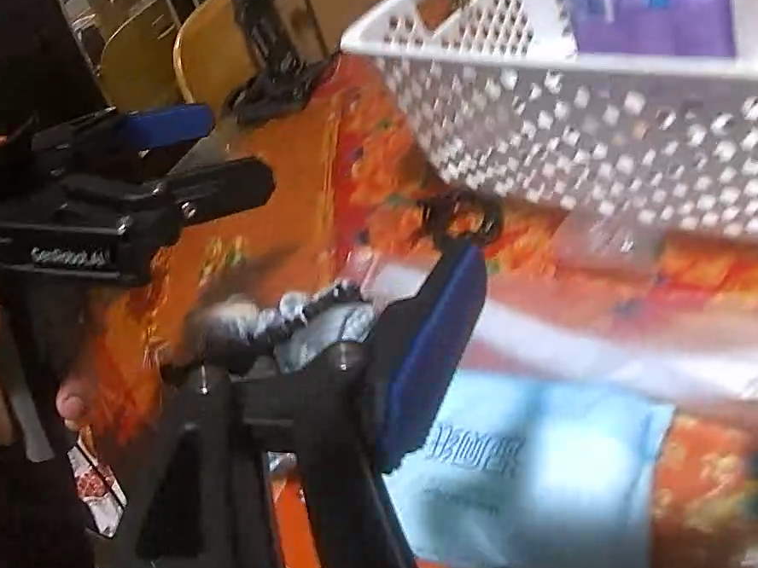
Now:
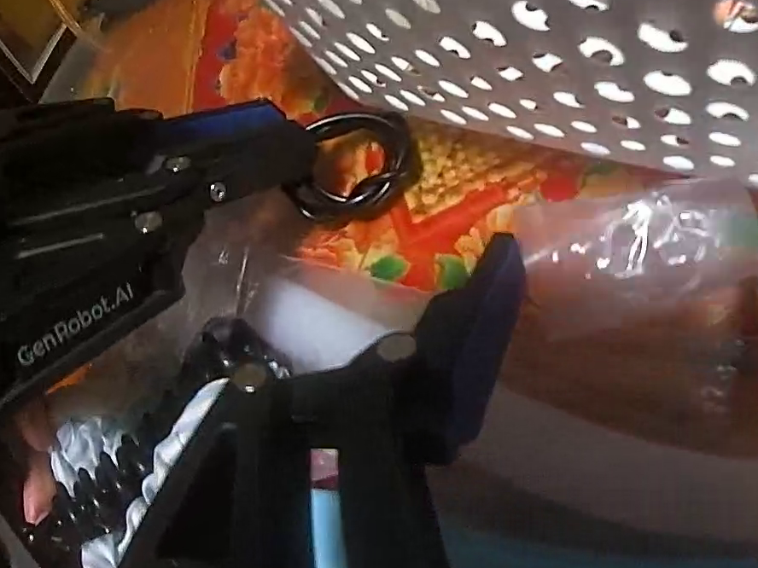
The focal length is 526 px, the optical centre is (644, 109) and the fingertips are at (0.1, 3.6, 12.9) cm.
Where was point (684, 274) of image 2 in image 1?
[612, 264]
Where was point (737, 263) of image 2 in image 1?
[644, 265]
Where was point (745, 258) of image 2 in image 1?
[647, 263]
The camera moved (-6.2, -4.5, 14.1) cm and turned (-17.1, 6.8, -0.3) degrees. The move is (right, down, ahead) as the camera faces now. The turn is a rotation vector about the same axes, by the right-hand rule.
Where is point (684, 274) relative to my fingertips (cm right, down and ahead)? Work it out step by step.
Same point in image 1: (612, 264)
Lens distortion: small
With the camera's turn undone = (612, 264) rotated by (17.1, -6.8, 0.3) degrees = (550, 103)
Shift in y = 103 − 274 = -171 px
Pixels from centre = 103 − 109 = -6 px
Depth = (focal length × move down − pixels from centre × move ahead) ÷ shift = (526 × (-4.5) − (-6) × 14.1) ÷ (-171) = (-2367 − (-84.6)) ÷ (-171) = -2282.4 ÷ (-171) = 13.3 cm
Right of the camera ≈ 1.1 cm
Down from the camera ≈ 4.4 cm
Offset = (right, down, depth) − fingertips = (1.1, 4.4, 13.3) − (0.1, 3.6, 12.9) = (1.0, 0.8, 0.4) cm
Between the fingers? yes
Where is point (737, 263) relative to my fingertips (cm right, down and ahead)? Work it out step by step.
Same point in image 1: (644, 265)
Lens distortion: small
With the camera's turn undone = (644, 265) rotated by (17.1, -6.8, 0.3) degrees = (582, 104)
Shift in y = 104 − 263 = -159 px
Pixels from centre = 104 − 109 = -5 px
Depth = (focal length × move down − pixels from centre × move ahead) ÷ shift = (526 × (-4.5) − (-5) × 14.1) ÷ (-159) = (-2367 − (-70.5)) ÷ (-159) = -2296.5 ÷ (-159) = 14.4 cm
Right of the camera ≈ 2.7 cm
Down from the camera ≈ 4.5 cm
Offset = (right, down, depth) − fingertips = (2.7, 4.5, 14.4) − (0.1, 3.6, 12.9) = (2.6, 0.9, 1.5) cm
Between the fingers? maybe
